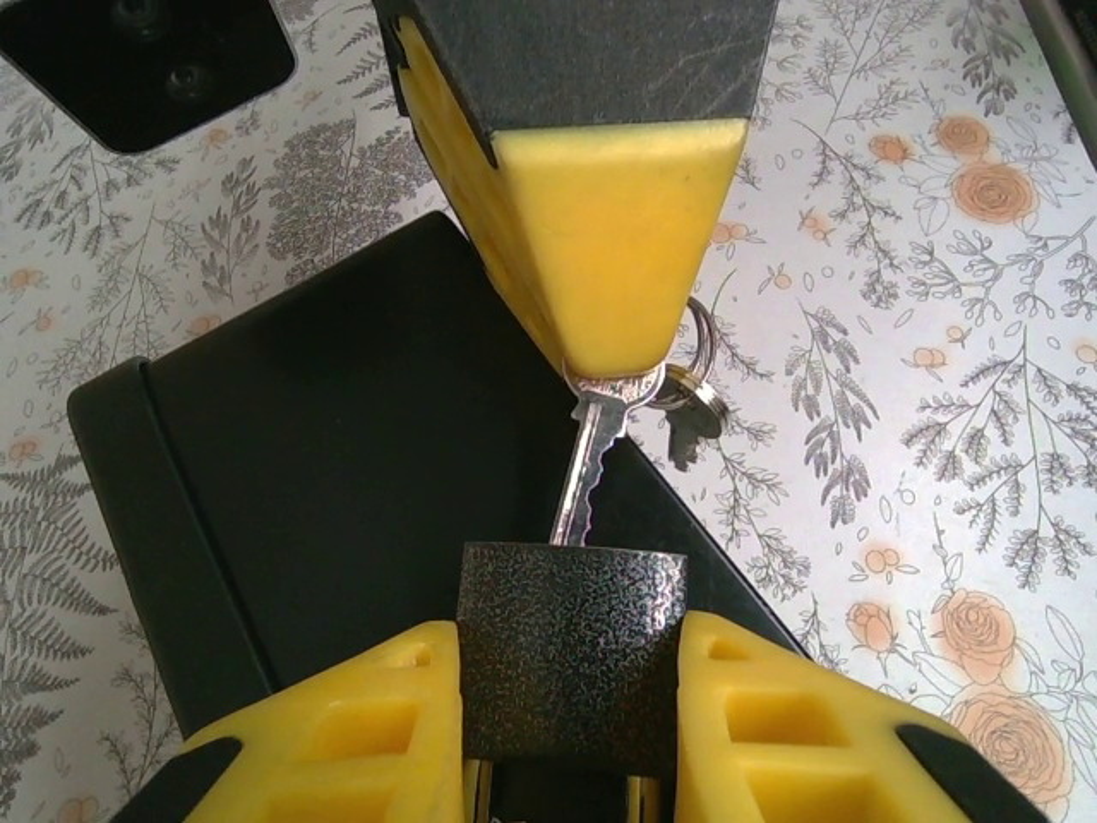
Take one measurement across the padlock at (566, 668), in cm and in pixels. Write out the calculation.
Actual span ≈ 2.6 cm
Edges: (561, 759), (575, 547)
Apparent span = √((575 − 561)² + (759 − 547)²) = 212 px
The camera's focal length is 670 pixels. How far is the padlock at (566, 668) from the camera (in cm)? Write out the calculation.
Distance = focal length × actual span ÷ apparent span = 670 × 2.6 ÷ 212 = 8.2 cm
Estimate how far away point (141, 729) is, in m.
0.28
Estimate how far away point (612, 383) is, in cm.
10.7
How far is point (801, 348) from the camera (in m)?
0.31
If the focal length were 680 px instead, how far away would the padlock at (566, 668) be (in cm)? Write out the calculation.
Distance = focal length × actual span ÷ apparent span = 680 × 2.6 ÷ 212 = 8.3 cm
